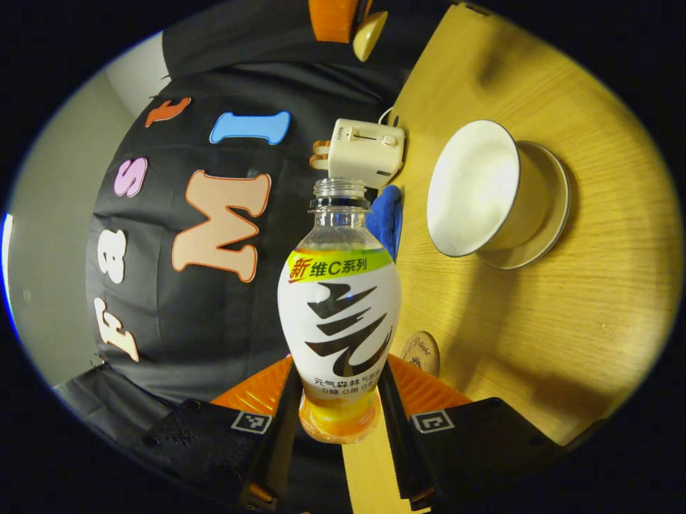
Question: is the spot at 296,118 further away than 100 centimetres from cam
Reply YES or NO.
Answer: NO

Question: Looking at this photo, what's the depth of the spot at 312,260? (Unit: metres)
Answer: About 0.088 metres from the camera.

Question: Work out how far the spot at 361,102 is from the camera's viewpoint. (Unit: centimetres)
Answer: Somewhere near 66.0 centimetres.

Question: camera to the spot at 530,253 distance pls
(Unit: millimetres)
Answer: I'd say 102 millimetres.

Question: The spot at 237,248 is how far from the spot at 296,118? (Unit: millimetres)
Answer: Around 542 millimetres, point to point.

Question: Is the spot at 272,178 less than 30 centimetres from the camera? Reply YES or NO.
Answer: NO

